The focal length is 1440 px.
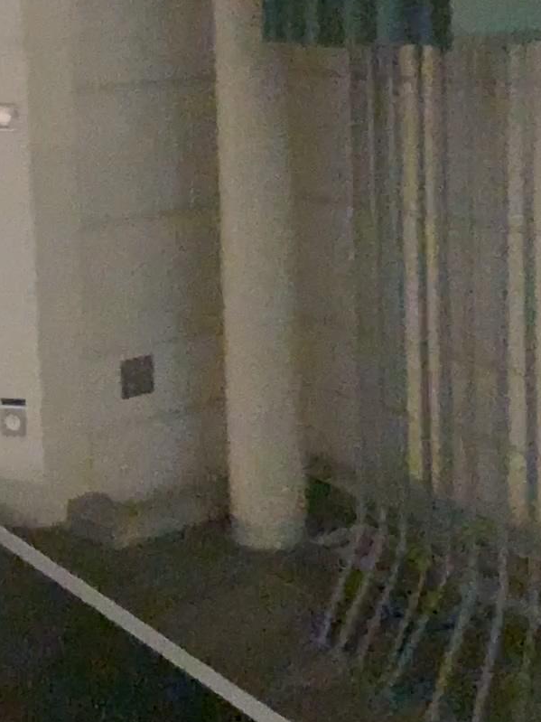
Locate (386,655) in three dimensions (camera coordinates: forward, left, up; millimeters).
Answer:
(3393, -261, -658)

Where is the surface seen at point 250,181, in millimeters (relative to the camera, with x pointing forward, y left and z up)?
(3793, 51, 474)

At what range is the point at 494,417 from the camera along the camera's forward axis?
3.32 m

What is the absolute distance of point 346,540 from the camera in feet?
12.4

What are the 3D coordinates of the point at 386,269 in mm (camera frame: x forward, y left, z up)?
(3526, -283, 224)

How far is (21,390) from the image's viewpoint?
4188 millimetres

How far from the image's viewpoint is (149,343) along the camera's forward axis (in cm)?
441

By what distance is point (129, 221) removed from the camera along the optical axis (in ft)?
14.0

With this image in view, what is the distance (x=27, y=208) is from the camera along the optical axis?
4.04 meters

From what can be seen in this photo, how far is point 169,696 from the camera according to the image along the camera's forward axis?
122 inches

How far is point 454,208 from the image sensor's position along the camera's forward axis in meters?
3.24

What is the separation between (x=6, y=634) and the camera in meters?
3.31
